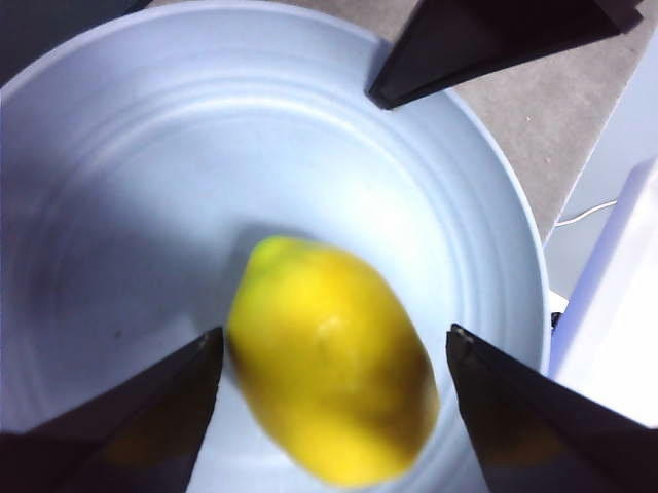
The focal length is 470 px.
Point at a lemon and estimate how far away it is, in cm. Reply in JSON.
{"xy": [329, 375], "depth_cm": 12.4}
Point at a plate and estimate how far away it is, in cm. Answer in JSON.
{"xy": [124, 154], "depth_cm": 19.5}
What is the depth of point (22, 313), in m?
0.157
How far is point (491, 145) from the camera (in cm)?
19.4
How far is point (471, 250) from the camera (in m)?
0.212
